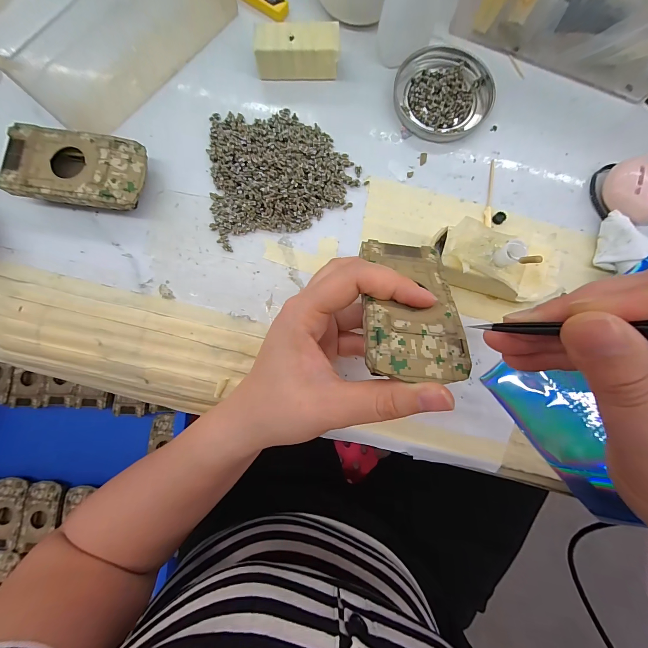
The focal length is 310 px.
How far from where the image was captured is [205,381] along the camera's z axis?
22.0 centimetres

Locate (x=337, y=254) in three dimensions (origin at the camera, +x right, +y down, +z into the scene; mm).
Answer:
(11, -55, 241)

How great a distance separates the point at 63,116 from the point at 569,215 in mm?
386

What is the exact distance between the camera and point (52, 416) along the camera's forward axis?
47.9 cm

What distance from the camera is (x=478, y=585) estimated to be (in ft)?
1.268

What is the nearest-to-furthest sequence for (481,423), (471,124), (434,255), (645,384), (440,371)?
(645,384) < (440,371) < (434,255) < (481,423) < (471,124)

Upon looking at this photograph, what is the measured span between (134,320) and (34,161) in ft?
0.437

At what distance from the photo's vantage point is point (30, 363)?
22.6 centimetres

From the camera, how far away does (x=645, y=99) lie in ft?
0.856

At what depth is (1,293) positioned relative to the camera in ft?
0.745

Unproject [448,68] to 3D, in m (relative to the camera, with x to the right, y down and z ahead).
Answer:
(0.104, -0.213, 0.257)

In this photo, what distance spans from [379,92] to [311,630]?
38.5 centimetres

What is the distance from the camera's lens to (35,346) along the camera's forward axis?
22.0cm

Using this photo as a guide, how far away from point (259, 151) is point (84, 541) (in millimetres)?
327

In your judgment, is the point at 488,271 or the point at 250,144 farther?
the point at 250,144

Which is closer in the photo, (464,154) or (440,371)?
(440,371)

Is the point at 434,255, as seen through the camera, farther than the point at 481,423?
No

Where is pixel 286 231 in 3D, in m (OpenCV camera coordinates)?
(-0.029, -0.072, 0.239)

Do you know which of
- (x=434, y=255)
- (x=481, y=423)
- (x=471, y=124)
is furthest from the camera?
(x=471, y=124)

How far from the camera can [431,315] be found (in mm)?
160

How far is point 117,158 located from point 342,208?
0.550ft

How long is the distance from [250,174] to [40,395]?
508 millimetres

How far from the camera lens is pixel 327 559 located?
0.872ft
